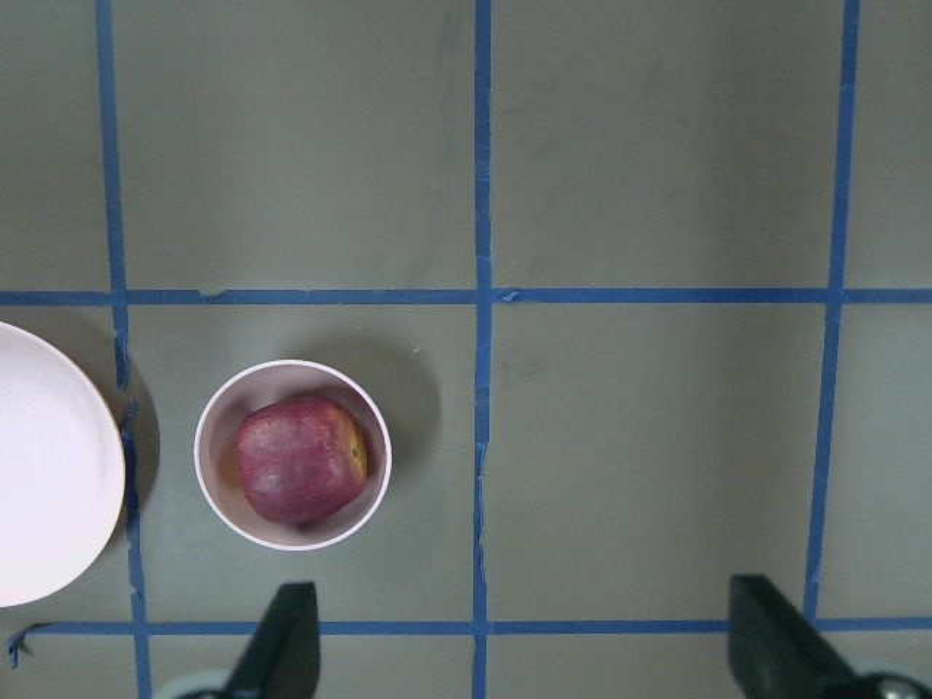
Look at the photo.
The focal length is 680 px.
> Jaw opening for the bowl at 264,385 in mm? Answer in JSON.
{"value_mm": 118}
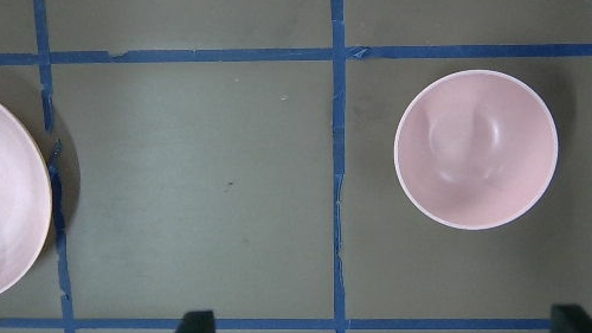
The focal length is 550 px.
> Jaw opening for the small pink bowl at 476,133 in mm? Answer in JSON.
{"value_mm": 117}
